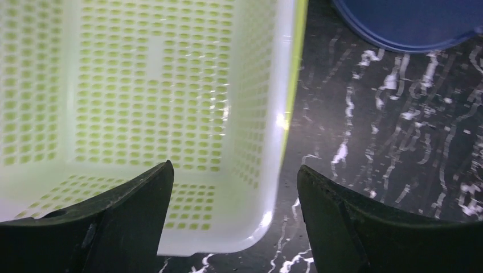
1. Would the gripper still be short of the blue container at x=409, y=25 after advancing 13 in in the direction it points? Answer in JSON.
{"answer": false}
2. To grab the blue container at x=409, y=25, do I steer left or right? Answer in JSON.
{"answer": "right"}
